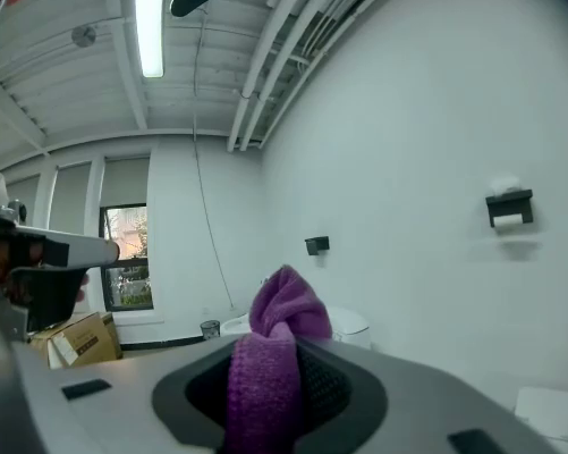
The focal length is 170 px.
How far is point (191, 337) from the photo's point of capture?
1.627 m

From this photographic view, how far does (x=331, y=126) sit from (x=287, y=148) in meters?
0.688

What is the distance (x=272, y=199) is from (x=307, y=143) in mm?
885

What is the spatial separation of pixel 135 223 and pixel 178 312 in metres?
1.335

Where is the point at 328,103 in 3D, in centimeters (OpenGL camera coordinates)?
(35.5, 97.3, -121.7)

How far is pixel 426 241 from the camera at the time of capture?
0.667 meters

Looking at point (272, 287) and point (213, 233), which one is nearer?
point (272, 287)

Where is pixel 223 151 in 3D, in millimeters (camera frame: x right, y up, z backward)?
(-844, 1103, -2316)

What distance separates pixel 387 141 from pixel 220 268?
201.8 cm

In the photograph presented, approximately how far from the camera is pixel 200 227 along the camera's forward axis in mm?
1978

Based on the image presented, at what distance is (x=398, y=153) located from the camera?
30.78 inches

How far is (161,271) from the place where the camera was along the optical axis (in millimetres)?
1672

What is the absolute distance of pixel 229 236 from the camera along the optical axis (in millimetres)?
2109

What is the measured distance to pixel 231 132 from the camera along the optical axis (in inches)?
77.48

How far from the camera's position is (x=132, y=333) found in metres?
1.340

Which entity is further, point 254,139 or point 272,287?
point 254,139
